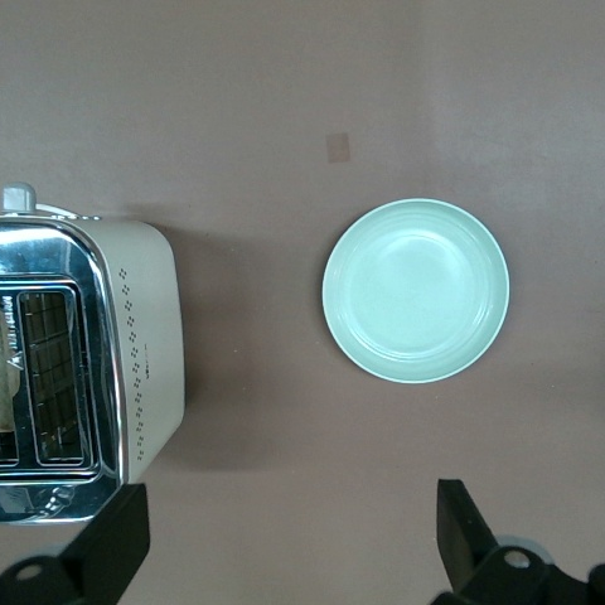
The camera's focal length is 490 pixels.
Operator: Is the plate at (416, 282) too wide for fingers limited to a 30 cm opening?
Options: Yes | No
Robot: No
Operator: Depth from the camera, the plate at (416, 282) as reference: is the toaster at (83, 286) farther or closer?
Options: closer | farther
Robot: closer
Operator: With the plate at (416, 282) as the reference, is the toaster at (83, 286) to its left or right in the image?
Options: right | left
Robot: left
